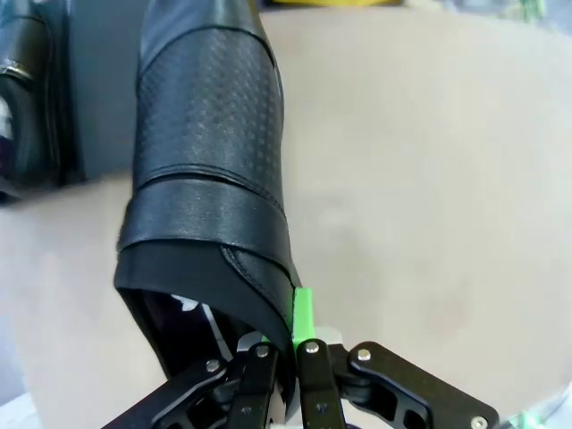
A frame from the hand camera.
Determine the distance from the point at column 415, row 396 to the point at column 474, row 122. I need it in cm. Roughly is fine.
39 cm

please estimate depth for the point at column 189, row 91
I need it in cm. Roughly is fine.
12 cm

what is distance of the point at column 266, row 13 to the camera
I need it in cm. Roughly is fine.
37 cm

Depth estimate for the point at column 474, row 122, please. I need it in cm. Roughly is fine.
36 cm

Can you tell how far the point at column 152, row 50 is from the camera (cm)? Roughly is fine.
13 cm

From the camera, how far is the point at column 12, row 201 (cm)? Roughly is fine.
31 cm

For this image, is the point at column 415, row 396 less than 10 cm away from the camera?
Yes

